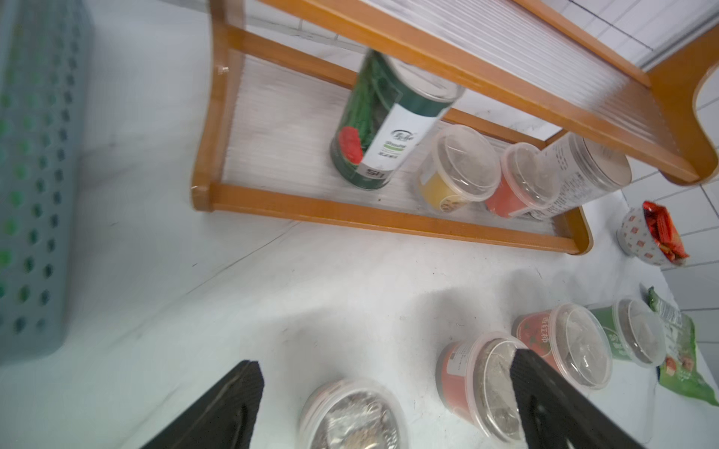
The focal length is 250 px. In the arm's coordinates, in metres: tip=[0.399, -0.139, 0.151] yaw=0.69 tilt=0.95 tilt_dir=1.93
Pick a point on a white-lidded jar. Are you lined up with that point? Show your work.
White-lidded jar: at (595, 172)
Where the gripper would land if lowered straight down: (302, 353)
Gap right in the image ≈ 0.278 m
Gap up in the image ≈ 0.167 m
Image right, in the arm's axes = (cos(yaw), sin(yaw)) = (cos(0.69), sin(0.69)) = (0.771, 0.637)
Image up, in the arm's axes = (-sin(yaw), cos(yaw)) = (-0.637, 0.771)
Move = gap right · image right + gap up · image up = 0.278 · (0.771, 0.637) + 0.167 · (-0.637, 0.771) = (0.108, 0.306) m
New position = tip + move = (0.399, -0.139) + (0.108, 0.306) = (0.507, 0.167) m
Length of the move = √(0.108² + 0.306²) = 0.324 m
Lined up (within 0.02 m)? 0.324 ≥ 0.02, so no
